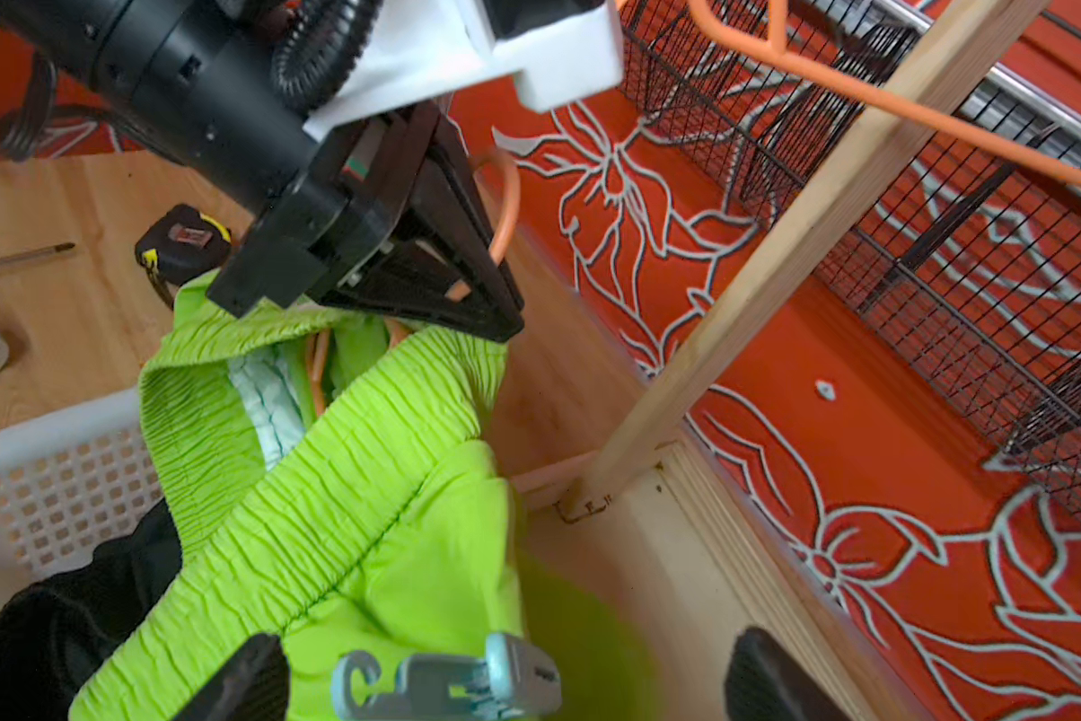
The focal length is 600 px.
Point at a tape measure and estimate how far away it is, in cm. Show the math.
Location: (184, 241)
Opposite edges: (149, 276), (215, 220)
Size in the image = √((215 - 149)² + (276 - 220)²) = 87 px
Actual size ≈ 7.6 cm
Depth = focal length · actual size / size in the image = 600 · 7.6 / 87 = 52.4 cm
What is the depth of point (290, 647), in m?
0.20
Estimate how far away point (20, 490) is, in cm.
33.8
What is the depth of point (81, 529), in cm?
37.5
